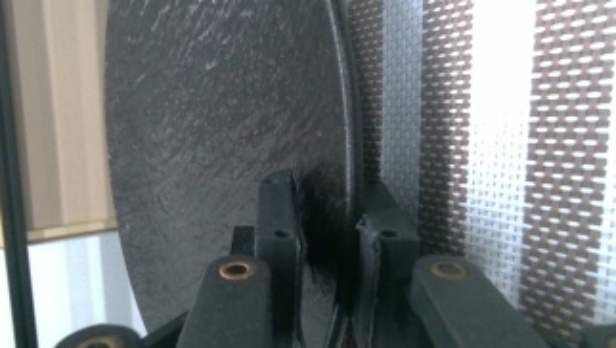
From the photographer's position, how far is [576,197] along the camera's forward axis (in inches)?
2.75

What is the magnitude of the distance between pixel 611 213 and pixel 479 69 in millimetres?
32

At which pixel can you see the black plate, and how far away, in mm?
[220, 113], 142 mm

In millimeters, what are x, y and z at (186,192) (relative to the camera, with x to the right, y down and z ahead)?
(-53, 8, 177)

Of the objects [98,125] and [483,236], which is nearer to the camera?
[483,236]

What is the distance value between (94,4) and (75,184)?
0.505 meters

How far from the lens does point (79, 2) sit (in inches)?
42.76

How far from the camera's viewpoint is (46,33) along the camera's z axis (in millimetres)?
1041

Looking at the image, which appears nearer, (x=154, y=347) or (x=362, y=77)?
(x=154, y=347)

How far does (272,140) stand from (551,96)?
62mm

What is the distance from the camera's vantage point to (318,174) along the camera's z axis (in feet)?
0.291

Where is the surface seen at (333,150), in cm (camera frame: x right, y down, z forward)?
(0.5, -0.5, 8.3)

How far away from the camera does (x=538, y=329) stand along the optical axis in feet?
0.250

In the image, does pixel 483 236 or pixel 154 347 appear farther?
pixel 483 236

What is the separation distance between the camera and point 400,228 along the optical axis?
0.072m

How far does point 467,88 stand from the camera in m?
0.083

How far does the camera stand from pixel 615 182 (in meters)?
0.066

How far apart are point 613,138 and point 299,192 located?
57 millimetres
